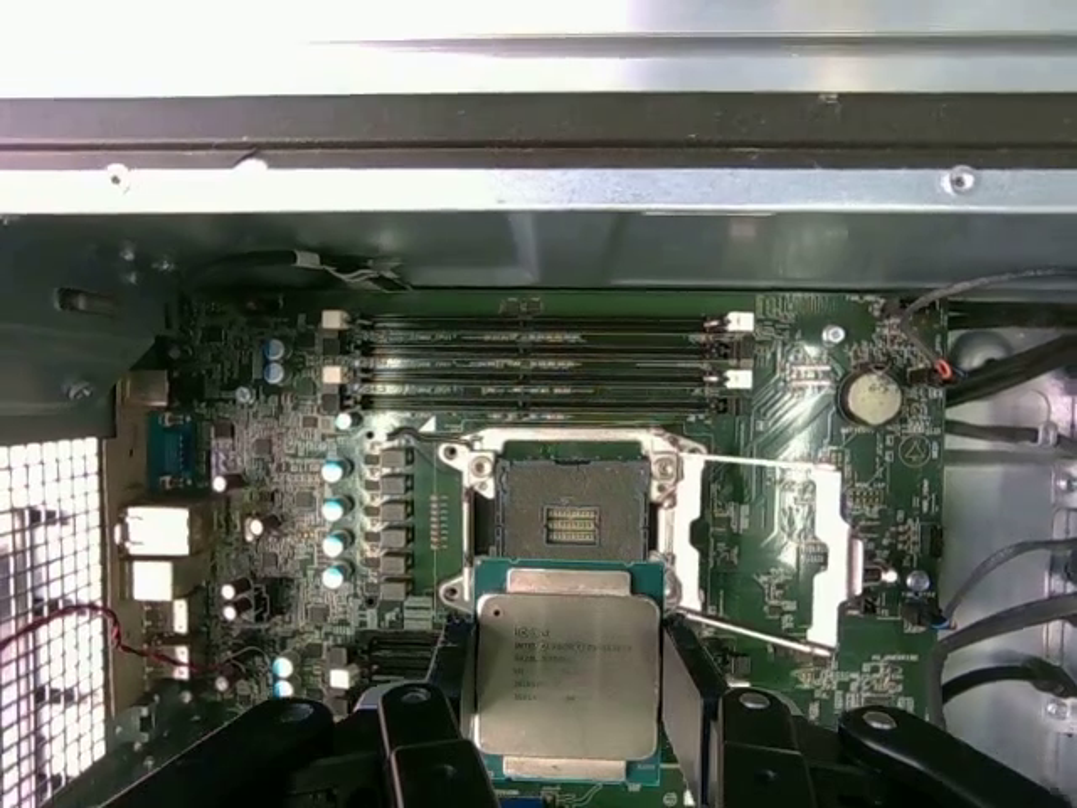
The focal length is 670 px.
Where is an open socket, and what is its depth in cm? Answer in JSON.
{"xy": [571, 514], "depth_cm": 25.9}
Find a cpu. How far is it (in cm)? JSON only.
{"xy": [564, 675], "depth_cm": 15.2}
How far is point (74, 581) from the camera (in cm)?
21.8
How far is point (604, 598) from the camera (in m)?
0.153
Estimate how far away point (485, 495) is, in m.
0.260
